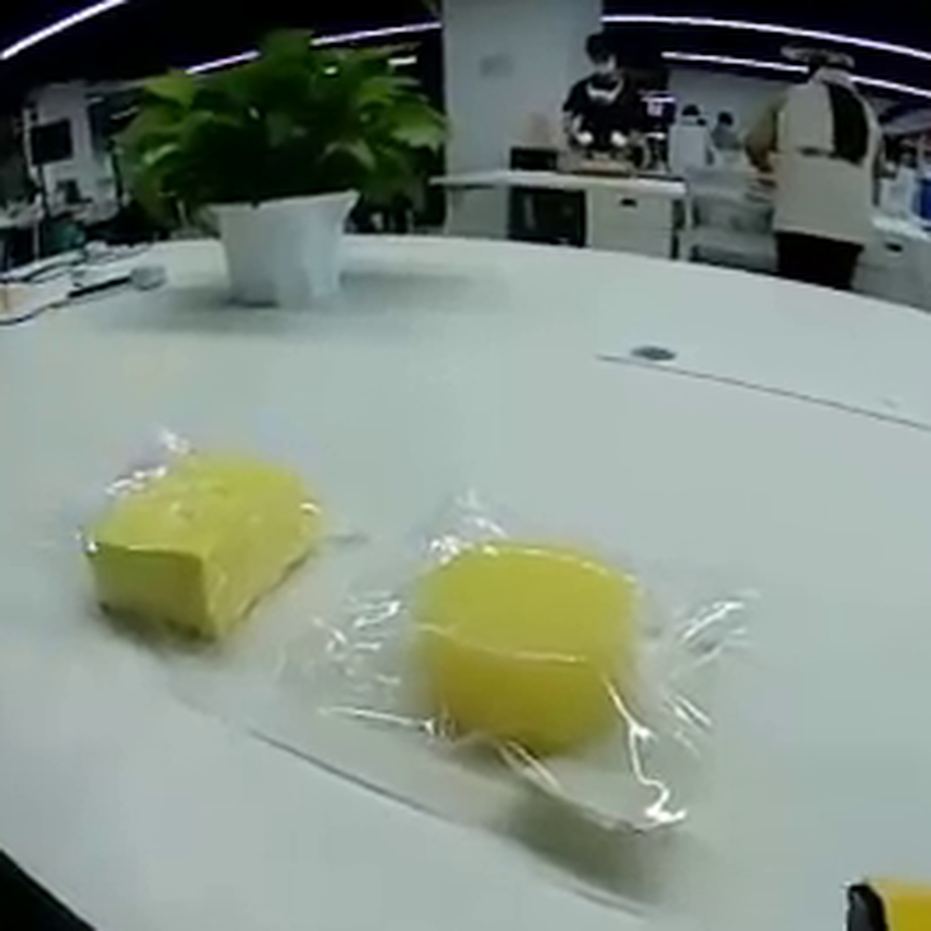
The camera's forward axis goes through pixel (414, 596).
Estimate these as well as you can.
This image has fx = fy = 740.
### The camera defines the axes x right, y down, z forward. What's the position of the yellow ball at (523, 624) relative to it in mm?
(35, 17, 239)

